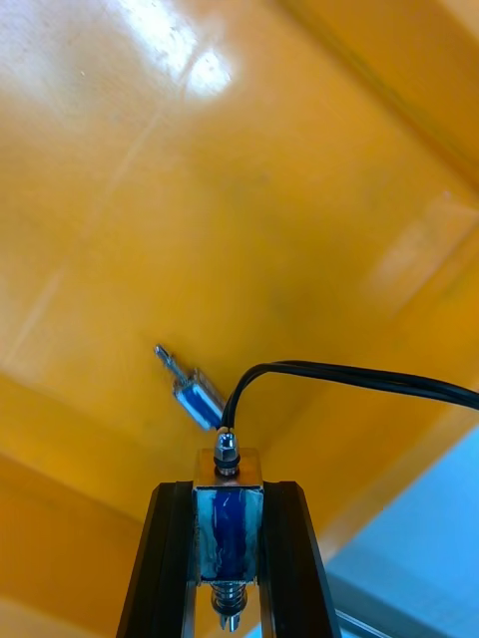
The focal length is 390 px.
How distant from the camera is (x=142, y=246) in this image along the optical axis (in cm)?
19.0

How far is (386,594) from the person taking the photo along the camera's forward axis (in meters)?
0.284

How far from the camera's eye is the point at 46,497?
226 millimetres

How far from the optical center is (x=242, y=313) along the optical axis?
0.203 m

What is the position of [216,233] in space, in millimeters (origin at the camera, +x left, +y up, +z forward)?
(7, 36, 189)

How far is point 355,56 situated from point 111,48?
0.101 metres

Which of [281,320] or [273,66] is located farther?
[281,320]

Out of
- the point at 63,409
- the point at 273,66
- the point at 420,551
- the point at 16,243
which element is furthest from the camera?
the point at 420,551

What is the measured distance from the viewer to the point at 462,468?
24.6 cm

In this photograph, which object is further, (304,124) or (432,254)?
(432,254)

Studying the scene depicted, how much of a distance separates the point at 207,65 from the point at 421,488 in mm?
271

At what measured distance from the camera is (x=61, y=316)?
20.1 cm

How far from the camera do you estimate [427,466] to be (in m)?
0.160

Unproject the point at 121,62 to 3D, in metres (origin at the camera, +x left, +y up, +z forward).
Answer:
(0.045, 0.103, 0.162)

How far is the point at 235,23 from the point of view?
0.159 metres

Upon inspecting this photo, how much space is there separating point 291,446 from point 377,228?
128mm

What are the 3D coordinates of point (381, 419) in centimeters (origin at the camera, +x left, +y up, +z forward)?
(-6.9, -5.0, 17.8)

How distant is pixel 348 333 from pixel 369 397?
0.035 metres

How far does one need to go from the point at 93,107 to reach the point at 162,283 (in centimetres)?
8.4

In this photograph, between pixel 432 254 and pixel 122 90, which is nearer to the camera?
pixel 122 90

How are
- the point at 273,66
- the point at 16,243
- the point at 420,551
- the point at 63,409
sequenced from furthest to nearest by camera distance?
1. the point at 420,551
2. the point at 63,409
3. the point at 16,243
4. the point at 273,66

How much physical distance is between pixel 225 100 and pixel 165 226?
61 mm

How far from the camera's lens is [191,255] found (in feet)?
0.629
